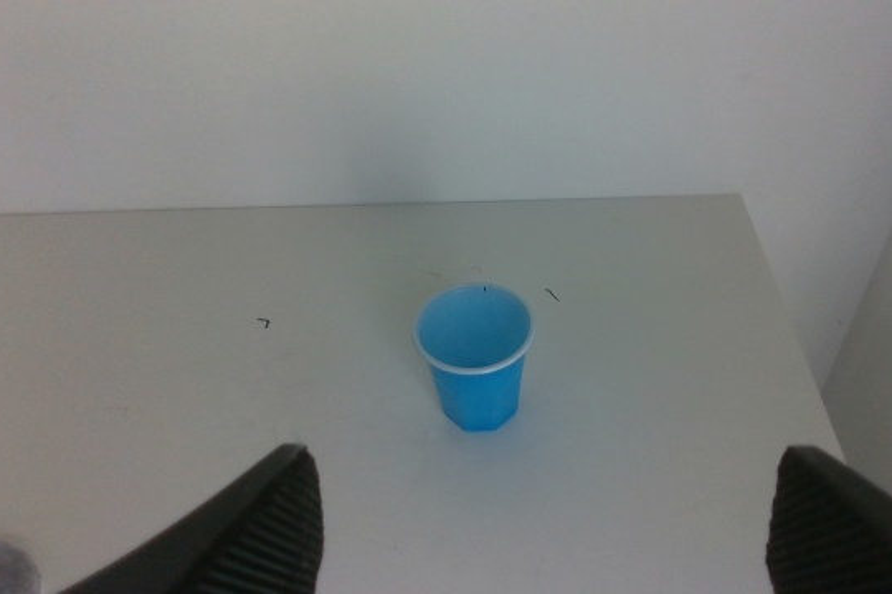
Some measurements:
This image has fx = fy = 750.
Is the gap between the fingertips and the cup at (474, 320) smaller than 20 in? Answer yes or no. yes
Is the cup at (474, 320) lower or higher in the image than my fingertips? higher
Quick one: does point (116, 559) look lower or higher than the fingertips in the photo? lower
